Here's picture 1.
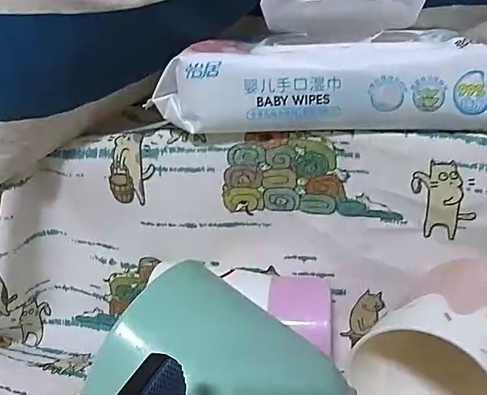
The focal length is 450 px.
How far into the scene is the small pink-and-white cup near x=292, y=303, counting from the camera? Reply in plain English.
The depth is 0.243 meters.
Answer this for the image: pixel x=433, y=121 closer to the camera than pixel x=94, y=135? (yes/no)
yes
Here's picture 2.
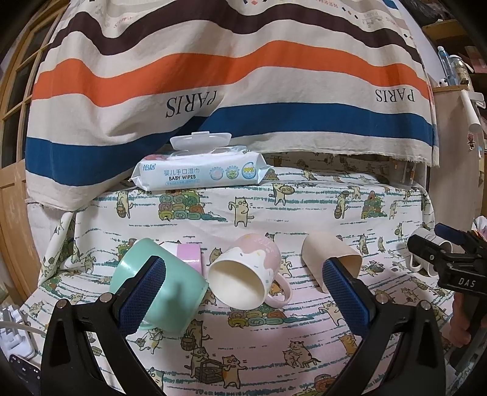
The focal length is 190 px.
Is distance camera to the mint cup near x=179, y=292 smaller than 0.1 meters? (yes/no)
no
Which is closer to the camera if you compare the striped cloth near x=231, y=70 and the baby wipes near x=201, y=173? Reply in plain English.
The closer one is the baby wipes.
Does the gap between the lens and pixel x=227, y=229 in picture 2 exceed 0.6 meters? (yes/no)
no
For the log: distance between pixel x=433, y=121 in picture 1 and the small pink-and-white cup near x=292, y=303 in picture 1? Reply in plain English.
About 0.131 meters, straight-line.
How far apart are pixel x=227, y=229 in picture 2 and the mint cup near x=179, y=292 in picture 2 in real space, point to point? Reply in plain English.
roughly 0.163 meters
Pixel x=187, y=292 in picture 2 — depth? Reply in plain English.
Depth: 0.162 meters.
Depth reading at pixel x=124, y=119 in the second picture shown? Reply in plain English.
0.212 meters from the camera.
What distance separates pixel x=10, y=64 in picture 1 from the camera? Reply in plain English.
About 0.232 meters from the camera.
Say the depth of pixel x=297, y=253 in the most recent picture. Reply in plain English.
Somewhere near 0.344 meters.
